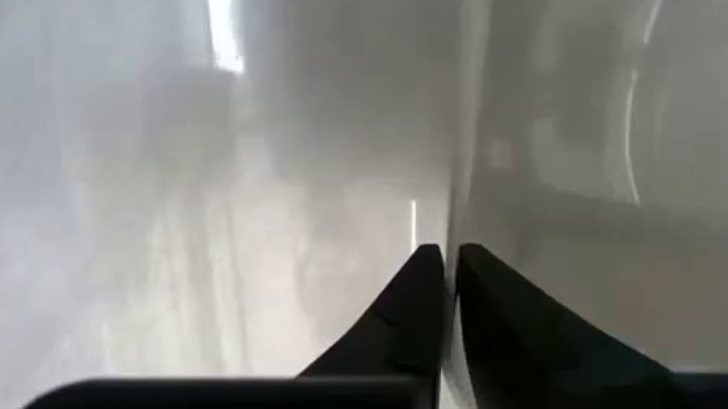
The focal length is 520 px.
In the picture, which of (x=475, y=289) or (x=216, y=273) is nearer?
(x=475, y=289)

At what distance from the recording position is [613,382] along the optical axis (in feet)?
0.18

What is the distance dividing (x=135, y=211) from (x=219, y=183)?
0.03 m

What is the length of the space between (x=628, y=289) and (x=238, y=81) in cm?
12.0

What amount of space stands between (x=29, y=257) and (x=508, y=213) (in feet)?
0.45

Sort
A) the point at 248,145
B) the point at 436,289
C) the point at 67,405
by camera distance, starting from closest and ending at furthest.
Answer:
the point at 67,405, the point at 436,289, the point at 248,145

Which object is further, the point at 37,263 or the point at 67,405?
the point at 37,263

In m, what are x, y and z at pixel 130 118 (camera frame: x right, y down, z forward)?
(-0.064, -0.024, 0.148)

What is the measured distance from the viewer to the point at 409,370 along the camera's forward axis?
0.198 feet

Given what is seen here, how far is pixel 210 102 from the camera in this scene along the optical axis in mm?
145

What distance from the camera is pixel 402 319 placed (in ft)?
0.24

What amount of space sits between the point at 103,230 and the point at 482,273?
11.8cm

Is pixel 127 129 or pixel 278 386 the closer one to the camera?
pixel 278 386

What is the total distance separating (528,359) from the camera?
6.5 cm

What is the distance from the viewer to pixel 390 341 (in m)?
0.07

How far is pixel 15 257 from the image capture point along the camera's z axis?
159 mm

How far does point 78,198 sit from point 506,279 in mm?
126

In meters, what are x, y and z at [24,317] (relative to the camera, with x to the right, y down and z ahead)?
(-0.101, 0.034, 0.166)

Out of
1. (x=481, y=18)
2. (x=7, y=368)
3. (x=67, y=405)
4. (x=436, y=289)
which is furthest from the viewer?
(x=7, y=368)

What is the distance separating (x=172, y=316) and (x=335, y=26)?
10.0cm

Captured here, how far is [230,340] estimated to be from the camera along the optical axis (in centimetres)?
16.6

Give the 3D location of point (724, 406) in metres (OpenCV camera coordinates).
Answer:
(0.025, 0.014, 0.034)

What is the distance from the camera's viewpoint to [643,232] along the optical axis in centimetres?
13.2
